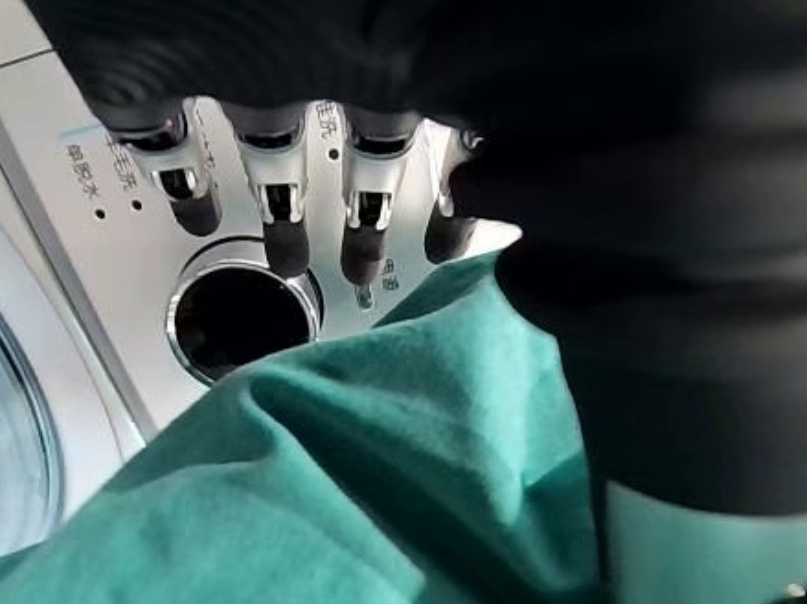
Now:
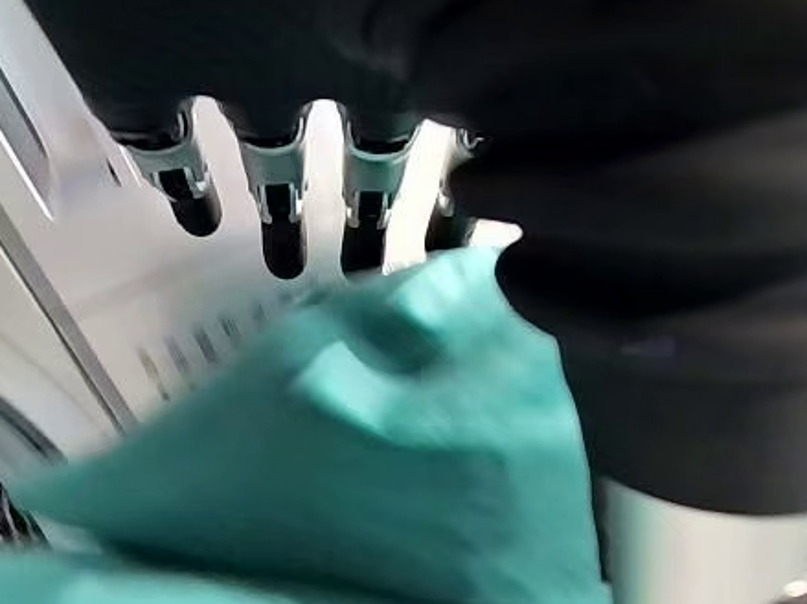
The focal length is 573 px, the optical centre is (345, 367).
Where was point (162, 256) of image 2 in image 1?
hidden
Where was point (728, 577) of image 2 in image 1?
on the gripper
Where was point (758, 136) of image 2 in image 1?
on the gripper
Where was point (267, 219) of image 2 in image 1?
on the gripper
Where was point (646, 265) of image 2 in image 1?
on the gripper
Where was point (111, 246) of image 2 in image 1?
hidden
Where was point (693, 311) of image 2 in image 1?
on the gripper
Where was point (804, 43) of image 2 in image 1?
on the gripper
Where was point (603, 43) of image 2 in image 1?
on the gripper
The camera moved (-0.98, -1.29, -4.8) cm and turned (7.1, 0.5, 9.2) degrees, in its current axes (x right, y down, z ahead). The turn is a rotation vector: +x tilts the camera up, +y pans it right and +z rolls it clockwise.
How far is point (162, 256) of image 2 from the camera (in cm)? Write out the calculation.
Same point in image 1: hidden, so can't triangulate
Depth by eye ≈ 26.0 cm
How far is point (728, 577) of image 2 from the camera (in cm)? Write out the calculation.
Same point in image 1: it moves with the camera, so can't triangulate
Depth by eye ≈ 7.7 cm
